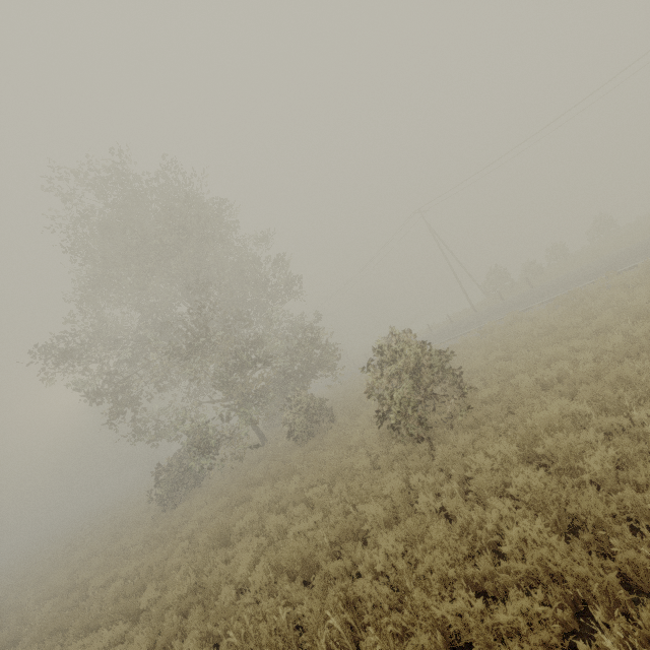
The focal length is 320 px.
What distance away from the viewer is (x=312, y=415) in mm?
16516

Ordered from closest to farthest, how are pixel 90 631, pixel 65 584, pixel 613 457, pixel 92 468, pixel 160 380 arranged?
pixel 613 457
pixel 90 631
pixel 65 584
pixel 160 380
pixel 92 468

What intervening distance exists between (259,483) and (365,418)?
530 cm

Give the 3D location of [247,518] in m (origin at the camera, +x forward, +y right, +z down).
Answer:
(9.98, -2.39, 5.94)

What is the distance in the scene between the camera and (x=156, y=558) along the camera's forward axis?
11.4 m

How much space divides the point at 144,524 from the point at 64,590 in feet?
14.6

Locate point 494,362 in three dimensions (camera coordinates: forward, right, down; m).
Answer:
(12.23, 6.36, 1.39)

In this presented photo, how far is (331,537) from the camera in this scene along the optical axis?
6523 mm

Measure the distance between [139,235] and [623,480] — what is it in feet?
62.9

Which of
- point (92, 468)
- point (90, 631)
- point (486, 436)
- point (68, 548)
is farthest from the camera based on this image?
point (92, 468)

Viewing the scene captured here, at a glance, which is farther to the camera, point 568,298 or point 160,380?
point 160,380

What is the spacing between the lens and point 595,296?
13.7 meters

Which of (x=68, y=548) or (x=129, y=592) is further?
(x=68, y=548)

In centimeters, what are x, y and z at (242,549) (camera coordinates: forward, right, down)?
(857, -218, 593)

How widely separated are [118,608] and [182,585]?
264 cm

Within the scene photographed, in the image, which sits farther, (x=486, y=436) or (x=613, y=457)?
(x=486, y=436)

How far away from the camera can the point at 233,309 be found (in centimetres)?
1888

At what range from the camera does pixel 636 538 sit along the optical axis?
3.74 m

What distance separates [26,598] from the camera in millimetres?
16203

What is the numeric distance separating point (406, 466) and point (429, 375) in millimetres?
2620

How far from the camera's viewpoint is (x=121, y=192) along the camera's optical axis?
717 inches

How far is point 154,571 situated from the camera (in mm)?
9883

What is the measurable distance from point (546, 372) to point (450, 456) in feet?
13.1
